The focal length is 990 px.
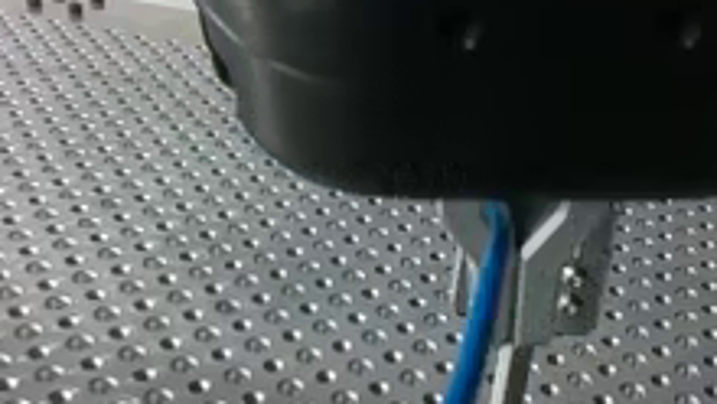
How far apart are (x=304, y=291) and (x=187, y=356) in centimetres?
6.2

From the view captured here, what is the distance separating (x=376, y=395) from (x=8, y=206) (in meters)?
0.206

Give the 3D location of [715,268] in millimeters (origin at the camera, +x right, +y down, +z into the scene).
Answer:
(163, 30, 442)

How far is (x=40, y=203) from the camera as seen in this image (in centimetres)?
46.2

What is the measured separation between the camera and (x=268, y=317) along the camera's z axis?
39.1 cm

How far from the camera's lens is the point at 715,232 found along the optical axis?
0.473m

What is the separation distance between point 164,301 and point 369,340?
0.270ft

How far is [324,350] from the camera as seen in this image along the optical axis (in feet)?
1.214

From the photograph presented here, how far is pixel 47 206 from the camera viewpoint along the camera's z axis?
455 mm

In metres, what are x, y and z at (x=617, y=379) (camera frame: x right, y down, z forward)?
(0.097, 0.067, 0.362)

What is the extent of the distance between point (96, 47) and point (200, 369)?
1.124 ft

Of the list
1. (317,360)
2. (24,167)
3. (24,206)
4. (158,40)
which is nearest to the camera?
(317,360)

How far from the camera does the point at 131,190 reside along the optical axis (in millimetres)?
475

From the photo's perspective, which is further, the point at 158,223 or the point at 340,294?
the point at 158,223

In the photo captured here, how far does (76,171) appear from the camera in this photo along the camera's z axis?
489 millimetres

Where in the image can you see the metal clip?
[562,272]

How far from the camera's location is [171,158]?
0.509m

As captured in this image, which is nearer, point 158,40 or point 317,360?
point 317,360
